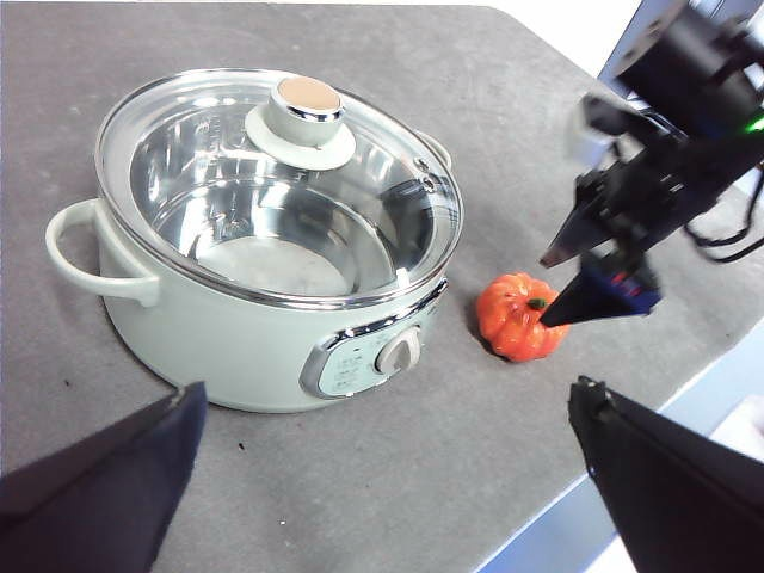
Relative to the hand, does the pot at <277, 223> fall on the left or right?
left
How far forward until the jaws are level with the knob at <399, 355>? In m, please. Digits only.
0.204
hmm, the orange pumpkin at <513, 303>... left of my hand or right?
right
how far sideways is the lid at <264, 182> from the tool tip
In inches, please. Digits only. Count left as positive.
4.3
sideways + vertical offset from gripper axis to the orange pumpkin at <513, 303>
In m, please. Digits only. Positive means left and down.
[-0.109, 0.111]
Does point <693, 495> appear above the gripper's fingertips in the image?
No
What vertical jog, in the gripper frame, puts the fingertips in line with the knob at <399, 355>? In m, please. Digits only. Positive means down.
0.095
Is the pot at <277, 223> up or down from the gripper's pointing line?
down
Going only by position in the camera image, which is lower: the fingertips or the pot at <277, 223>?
The fingertips
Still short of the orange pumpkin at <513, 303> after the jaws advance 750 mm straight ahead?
No
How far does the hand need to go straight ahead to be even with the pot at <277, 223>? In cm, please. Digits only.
37.1
